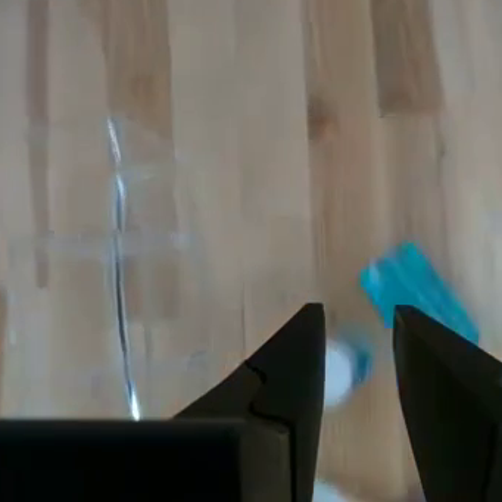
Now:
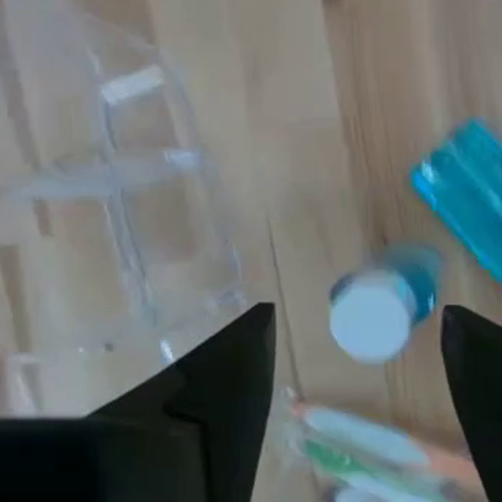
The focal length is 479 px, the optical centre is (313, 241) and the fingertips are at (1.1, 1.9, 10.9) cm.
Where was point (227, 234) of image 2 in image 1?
[206, 305]
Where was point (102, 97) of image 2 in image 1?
[119, 180]
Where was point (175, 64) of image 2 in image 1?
[186, 166]
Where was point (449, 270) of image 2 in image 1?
[382, 349]
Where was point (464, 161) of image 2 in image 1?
[401, 269]
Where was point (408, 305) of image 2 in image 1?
[351, 367]
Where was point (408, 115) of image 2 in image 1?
[362, 231]
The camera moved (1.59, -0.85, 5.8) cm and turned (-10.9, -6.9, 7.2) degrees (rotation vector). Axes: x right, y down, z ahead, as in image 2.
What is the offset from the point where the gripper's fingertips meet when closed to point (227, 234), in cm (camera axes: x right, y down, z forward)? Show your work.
Match in image 1: (206, 305)
Lens distortion: small
Corrected for the turn = (206, 305) rotated by (10.9, 6.9, -7.2) degrees = (269, 222)
Parallax in x = 269 − 227 = 42 px
Pixels from centre = 269 − 313 = -44 px
Depth = (focal length × move right − pixels from centre × move ahead) / parallax = (479 × 1.59 − (-44) × 5.8) / 42 = (761.61 − (-255.2)) / 42 = 1016.81 / 42 = 24.2 cm
Right of the camera = (x − centre x) × depth / focal length = (227 − 313) × 24.2 / 479 = -4.3 cm
Down from the camera = (y − centre y) × depth / focal length = (234 − 241) × 24.2 / 479 = -0.4 cm
From the fingertips = (right, down, depth) − fingertips = (-4.3, -0.4, 24.2) − (1.1, 1.9, 10.9) = (-5.4, -2.3, 13.3) cm
Would closing now pinch that exact spot? no
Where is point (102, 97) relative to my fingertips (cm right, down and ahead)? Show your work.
Match in image 1: (119, 180)
Lens distortion: small
Corrected for the turn = (119, 180) rotated by (10.9, 6.9, -7.2) degrees = (166, 110)
Parallax in x = 166 − 102 = 64 px
Pixels from centre = 166 − 313 = -147 px
Depth = (focal length × move right − pixels from centre × move ahead) / parallax = (479 × 1.59 − (-147) × 5.8) / 64 = (761.61 − (-852.6)) / 64 = 1614.21 / 64 = 25.2 cm
Right of the camera = (x − centre x) × depth / focal length = (102 − 313) × 25.2 / 479 = -11.1 cm
Down from the camera = (y − centre y) × depth / focal length = (97 − 241) × 25.2 / 479 = -7.6 cm
From the fingertips = (right, down, depth) − fingertips = (-11.1, -7.6, 25.2) − (1.1, 1.9, 10.9) = (-12.2, -9.5, 14.3) cm
Would closing now pinch that exact spot? no
